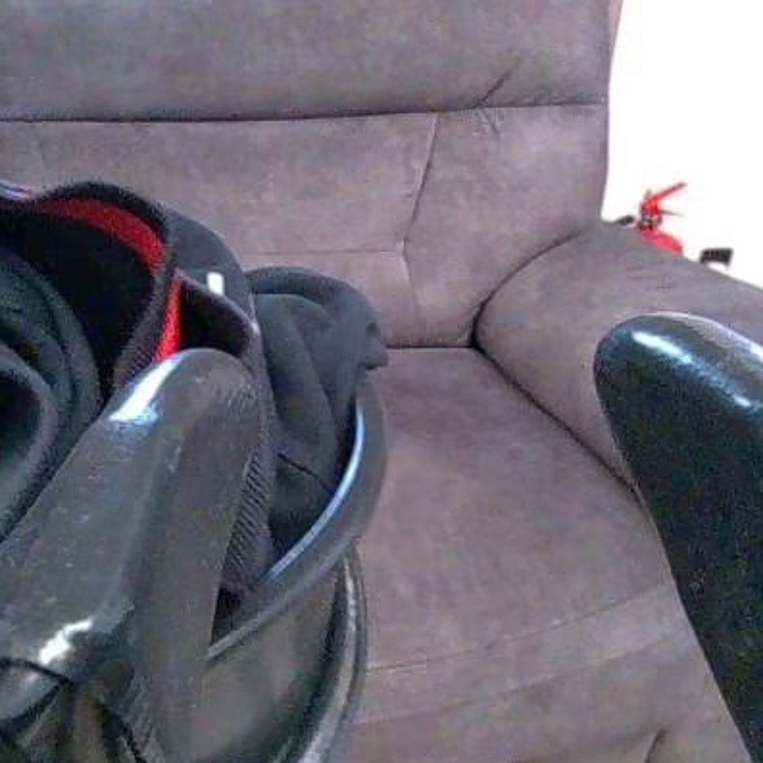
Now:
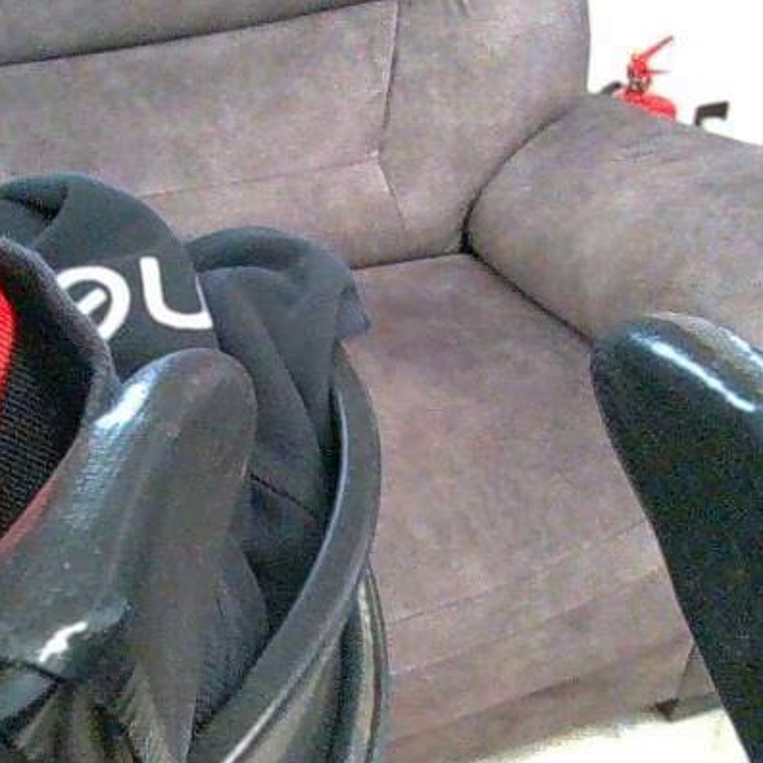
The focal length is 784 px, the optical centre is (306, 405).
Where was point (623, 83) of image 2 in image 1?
[635, 218]
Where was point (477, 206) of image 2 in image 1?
[488, 306]
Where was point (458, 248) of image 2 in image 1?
[466, 343]
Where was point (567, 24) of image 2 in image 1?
[588, 157]
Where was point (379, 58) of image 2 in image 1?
[414, 162]
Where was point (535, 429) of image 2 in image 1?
[519, 510]
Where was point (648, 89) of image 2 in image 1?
[658, 227]
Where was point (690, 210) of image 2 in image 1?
hidden
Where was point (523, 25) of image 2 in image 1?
[548, 152]
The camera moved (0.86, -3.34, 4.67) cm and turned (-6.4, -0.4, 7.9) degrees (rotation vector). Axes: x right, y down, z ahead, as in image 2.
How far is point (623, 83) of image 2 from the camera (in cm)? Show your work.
Match in image 1: (635, 218)
Lens distortion: small
With the camera's turn undone = (635, 218) rotated by (6.4, 0.4, -7.9) degrees = (618, 76)
Disparity in y = 76 - 83 = -7 px, too small to triangulate
Depth by eye: about 141.4 cm
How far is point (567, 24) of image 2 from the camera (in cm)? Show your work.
Match in image 1: (588, 157)
Lens distortion: small
With the camera's turn undone = (588, 157) rotated by (6.4, 0.4, -7.9) degrees = (563, 17)
Disparity in y = 17 - 24 = -7 px, too small to triangulate
Depth by eye: about 97.1 cm
